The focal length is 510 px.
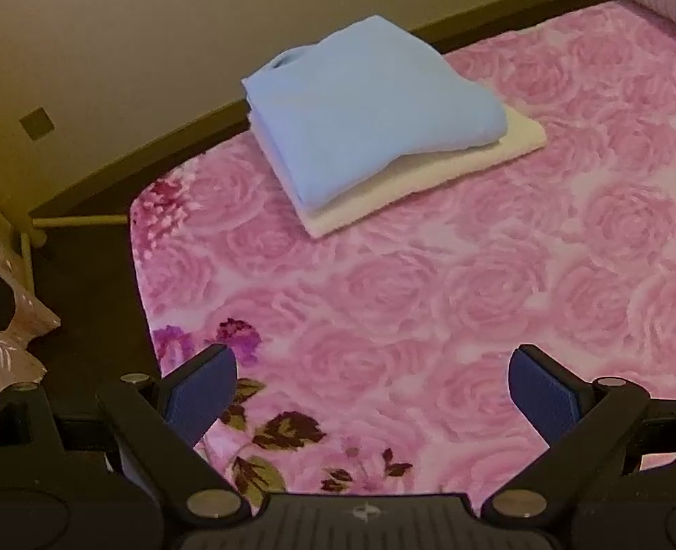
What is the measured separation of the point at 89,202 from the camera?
4.816 feet

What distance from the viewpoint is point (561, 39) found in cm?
71.6

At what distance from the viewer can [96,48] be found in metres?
1.19

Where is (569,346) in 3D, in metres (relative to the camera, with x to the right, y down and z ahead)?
(0.231, 0.075, 0.477)

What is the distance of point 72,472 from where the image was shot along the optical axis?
0.199ft

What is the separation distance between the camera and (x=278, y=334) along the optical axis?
20.68 inches

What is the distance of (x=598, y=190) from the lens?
1.862ft

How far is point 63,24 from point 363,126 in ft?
3.48

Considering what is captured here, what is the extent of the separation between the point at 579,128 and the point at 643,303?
0.884 ft

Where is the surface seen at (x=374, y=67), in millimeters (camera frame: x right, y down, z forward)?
(42, -248, 579)

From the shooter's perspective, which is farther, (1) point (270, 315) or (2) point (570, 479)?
(1) point (270, 315)

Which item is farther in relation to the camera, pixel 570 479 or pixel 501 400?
pixel 501 400

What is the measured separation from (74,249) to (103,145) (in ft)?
1.07

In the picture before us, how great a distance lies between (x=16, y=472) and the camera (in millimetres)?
58

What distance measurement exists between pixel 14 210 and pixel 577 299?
130.3cm

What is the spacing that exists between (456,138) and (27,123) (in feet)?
4.17

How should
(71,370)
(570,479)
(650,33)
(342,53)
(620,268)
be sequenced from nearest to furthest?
(570,479), (620,268), (342,53), (650,33), (71,370)

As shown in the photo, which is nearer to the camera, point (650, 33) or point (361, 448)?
point (361, 448)

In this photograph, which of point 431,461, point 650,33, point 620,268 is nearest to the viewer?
point 431,461

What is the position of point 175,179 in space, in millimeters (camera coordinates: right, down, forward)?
(-223, -127, 667)

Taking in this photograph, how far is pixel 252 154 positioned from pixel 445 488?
18.72 inches

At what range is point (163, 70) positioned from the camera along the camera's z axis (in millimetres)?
1332

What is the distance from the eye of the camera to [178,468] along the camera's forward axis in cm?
6.7
